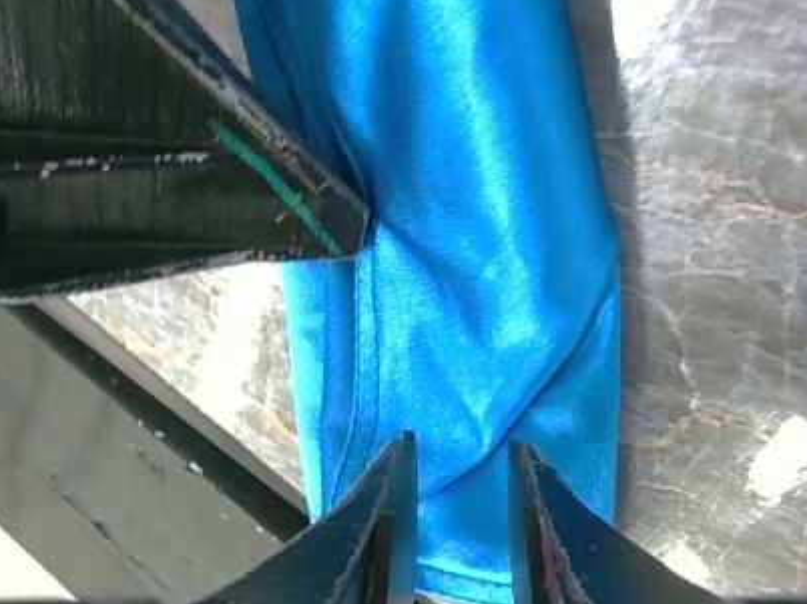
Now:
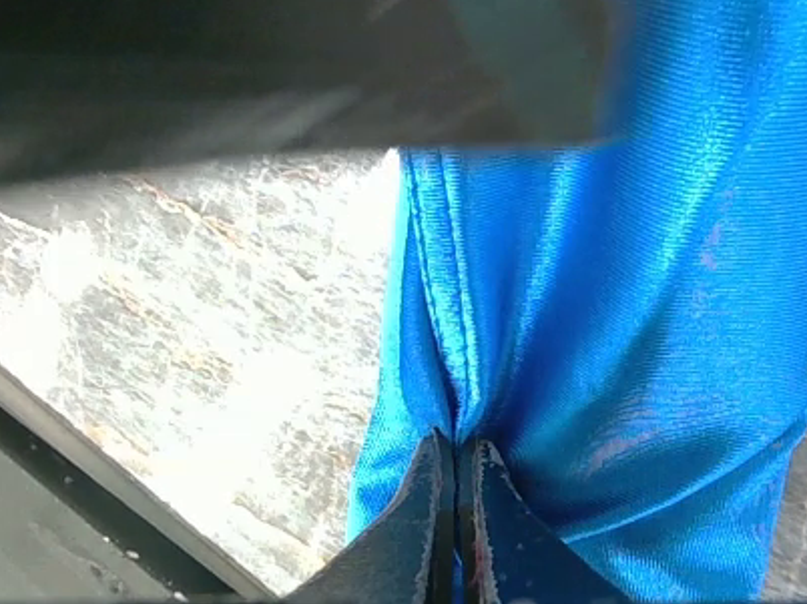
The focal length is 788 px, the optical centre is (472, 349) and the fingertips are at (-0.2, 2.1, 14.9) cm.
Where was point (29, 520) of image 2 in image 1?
[92, 417]
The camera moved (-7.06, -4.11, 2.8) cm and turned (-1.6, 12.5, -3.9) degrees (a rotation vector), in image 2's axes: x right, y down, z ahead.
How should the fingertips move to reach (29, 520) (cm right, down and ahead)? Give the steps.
Same point in image 1: (92, 417)
Lens distortion: small
With the camera's turn undone = (92, 417) rotated by (1.6, -12.5, 3.9) degrees = (-152, 367)
Shift in x = -152 - 29 = -181 px
Pixels from centre = -152 - 472 = -624 px
Depth = (focal length * move right - pixels from centre * move ahead) / shift = (788 * (-7.06) - (-624) * 2.8) / (-181) = (-5563.28 - (-1747.2)) / (-181) = -3816.08 / (-181) = 21.1 cm
Right of the camera = (x - centre x) * depth / focal length = (29 - 472) * 21.1 / 788 = -11.9 cm
Down from the camera = (y - centre y) * depth / focal length = (520 - 349) * 21.1 / 788 = 4.6 cm
From the fingertips = (right, down, depth) - fingertips = (-11.9, 4.6, 21.1) - (-0.2, 2.1, 14.9) = (-11.7, 2.5, 6.2) cm
Would the fingertips close on that exact spot? no
